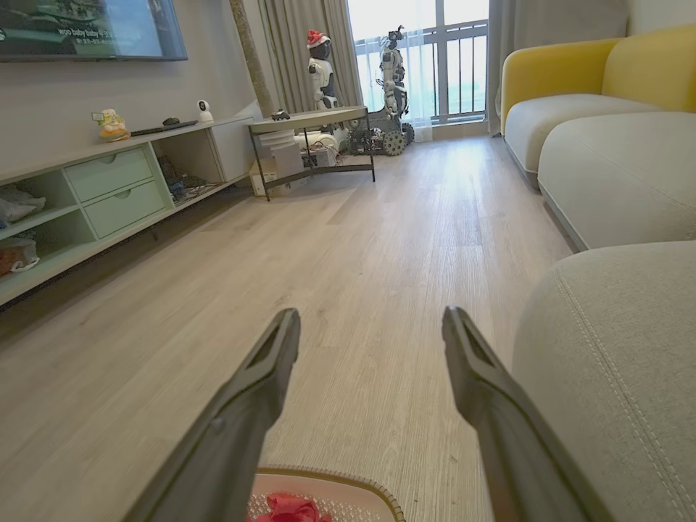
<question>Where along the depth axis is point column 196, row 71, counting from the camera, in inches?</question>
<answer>103.4 in</answer>
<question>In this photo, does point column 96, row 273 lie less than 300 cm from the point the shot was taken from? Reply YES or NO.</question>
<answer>YES</answer>
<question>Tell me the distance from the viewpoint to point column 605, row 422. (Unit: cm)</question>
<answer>27.4 cm</answer>
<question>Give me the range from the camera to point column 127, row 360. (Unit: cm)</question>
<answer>104.4 cm</answer>
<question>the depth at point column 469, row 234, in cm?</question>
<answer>142.0 cm</answer>
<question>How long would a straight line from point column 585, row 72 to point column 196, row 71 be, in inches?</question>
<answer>105.2 in</answer>
